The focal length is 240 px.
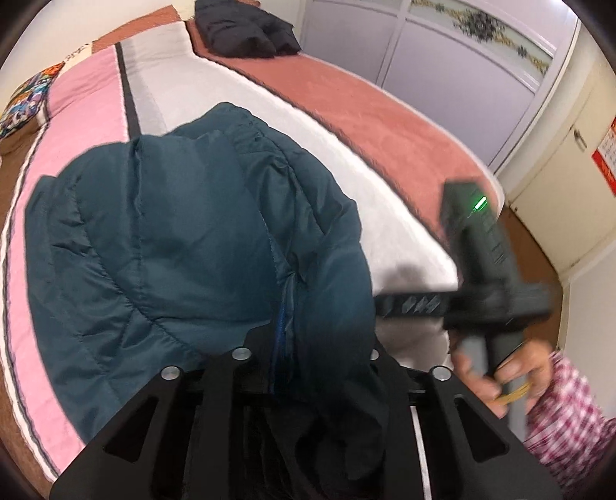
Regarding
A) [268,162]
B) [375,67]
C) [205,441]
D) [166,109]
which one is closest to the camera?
[205,441]

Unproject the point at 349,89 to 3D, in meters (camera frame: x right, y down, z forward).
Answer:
(0.119, -0.438, 0.524)

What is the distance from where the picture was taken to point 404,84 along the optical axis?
1008mm

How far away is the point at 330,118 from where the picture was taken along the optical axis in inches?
15.89

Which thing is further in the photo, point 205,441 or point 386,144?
point 386,144

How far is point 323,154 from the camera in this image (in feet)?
1.103

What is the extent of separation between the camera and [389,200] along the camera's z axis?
31.0 cm

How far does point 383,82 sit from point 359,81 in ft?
2.448

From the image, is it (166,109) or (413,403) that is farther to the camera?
(166,109)

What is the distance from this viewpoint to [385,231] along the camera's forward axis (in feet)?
0.914

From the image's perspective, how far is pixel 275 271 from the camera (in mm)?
160

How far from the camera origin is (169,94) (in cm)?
40.2

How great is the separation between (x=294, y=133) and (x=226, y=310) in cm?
31.3

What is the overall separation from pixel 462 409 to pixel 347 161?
34.5 cm

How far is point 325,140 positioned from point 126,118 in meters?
0.424

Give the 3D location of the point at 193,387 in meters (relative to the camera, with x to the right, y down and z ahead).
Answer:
(-0.038, 0.045, 0.064)

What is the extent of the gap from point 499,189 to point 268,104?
1.807 feet

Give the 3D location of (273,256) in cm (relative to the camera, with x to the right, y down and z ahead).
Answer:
(-2.1, 0.2, 16.2)

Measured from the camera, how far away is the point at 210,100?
0.392m

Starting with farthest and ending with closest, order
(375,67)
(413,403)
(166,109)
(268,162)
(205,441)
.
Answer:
(375,67) → (166,109) → (268,162) → (413,403) → (205,441)

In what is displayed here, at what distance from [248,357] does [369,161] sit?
13.70 inches

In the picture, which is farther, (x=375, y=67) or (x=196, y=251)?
(x=375, y=67)

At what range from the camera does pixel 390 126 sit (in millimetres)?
439
